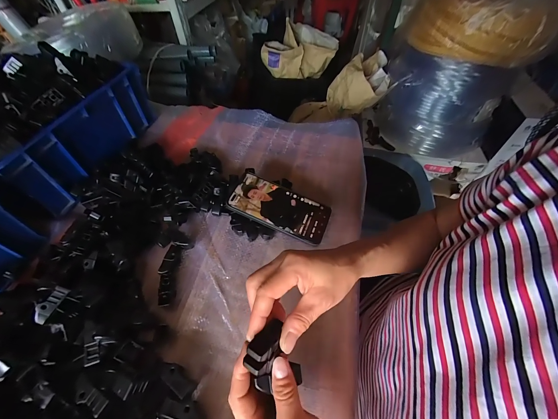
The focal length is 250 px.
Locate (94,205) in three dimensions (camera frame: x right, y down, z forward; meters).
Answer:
(-0.327, -0.008, 0.441)

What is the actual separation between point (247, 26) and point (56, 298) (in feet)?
4.996

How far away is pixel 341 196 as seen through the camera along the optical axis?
0.460m

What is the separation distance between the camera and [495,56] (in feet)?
2.031

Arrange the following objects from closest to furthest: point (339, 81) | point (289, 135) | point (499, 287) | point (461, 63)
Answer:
point (499, 287)
point (289, 135)
point (461, 63)
point (339, 81)

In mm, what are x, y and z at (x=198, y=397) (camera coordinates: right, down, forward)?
(-92, 214, 286)

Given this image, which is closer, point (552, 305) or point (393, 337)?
point (552, 305)

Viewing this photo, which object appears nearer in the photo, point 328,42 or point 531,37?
point 531,37

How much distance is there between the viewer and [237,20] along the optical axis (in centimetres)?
121.1

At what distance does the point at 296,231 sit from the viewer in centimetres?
39.4

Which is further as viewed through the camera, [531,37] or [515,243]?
[531,37]

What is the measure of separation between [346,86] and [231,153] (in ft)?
1.753

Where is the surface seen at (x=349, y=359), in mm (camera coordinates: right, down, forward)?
(85, 180, 300)

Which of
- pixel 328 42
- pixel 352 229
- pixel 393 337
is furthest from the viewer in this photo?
pixel 328 42

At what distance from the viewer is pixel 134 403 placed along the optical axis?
0.255 meters

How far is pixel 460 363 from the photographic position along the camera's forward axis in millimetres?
178

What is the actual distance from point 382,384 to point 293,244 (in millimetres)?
207

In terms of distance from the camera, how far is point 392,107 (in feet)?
2.938

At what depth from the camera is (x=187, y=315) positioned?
0.340 m

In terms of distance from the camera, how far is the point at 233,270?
1.232 ft

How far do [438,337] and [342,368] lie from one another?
13.8 cm

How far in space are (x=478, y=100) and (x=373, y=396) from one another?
33.63 inches

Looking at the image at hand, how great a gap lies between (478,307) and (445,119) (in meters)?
0.812
